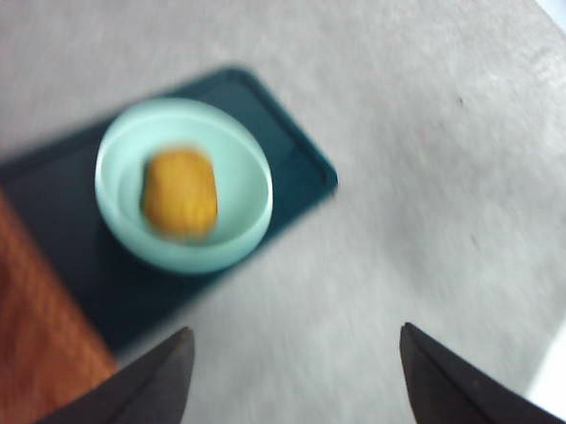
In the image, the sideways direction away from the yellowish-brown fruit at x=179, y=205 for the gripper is right.
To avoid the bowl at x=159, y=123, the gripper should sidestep right.
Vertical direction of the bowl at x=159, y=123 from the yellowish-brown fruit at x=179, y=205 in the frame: up
